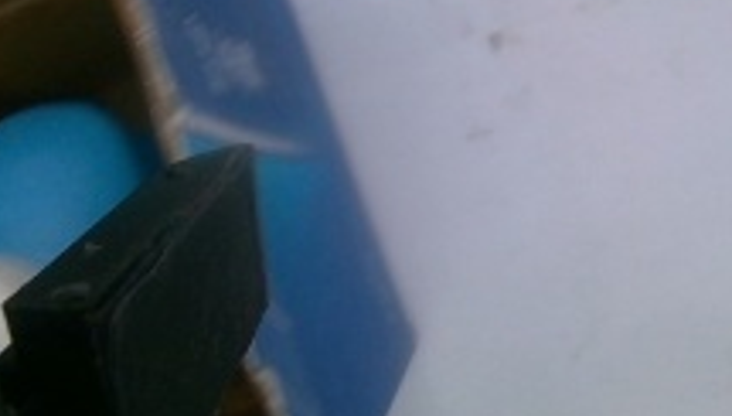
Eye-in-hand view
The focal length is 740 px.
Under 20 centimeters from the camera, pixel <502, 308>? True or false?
false
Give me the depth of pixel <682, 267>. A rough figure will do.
about 31 centimeters
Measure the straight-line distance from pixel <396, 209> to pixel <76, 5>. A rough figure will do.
about 16 centimeters
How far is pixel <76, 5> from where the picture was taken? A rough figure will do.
about 21 centimeters
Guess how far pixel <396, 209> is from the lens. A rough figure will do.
about 33 centimeters
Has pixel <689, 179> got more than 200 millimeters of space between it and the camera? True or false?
true
